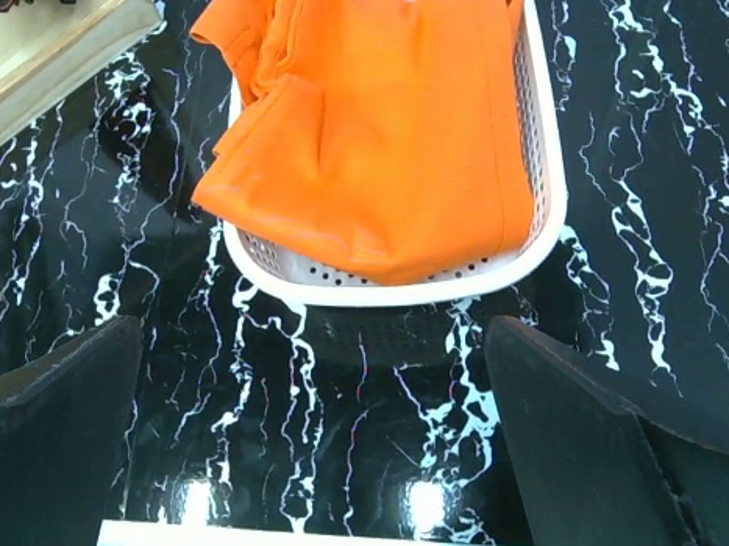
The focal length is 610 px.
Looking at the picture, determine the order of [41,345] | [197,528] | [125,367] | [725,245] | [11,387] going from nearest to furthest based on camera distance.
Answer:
[11,387] < [125,367] < [197,528] < [725,245] < [41,345]

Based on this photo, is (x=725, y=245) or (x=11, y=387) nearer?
(x=11, y=387)

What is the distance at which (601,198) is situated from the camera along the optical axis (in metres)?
0.505

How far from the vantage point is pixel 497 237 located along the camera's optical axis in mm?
455

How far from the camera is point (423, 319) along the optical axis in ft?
1.595

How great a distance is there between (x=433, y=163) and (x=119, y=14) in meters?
0.387

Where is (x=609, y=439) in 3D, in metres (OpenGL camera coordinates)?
(0.035, -0.024, -0.091)

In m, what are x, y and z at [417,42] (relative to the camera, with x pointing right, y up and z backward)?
(0.045, 0.195, -0.514)

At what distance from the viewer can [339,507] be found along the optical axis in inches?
17.41

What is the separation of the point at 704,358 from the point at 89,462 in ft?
1.463

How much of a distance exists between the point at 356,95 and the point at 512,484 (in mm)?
325

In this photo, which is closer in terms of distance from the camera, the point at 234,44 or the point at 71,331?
the point at 234,44

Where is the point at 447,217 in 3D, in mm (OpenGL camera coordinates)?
(58, 39, -436)

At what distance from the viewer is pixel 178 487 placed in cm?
46.0

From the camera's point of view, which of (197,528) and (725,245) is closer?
(197,528)

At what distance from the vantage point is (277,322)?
50.0cm

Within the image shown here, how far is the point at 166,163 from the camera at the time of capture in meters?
0.575

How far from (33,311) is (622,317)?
494 mm

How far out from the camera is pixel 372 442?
1.496 ft

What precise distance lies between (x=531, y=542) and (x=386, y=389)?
5.52 inches

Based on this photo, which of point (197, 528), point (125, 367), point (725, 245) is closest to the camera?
point (125, 367)

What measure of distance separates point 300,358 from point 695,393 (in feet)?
0.932

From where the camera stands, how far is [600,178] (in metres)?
0.512
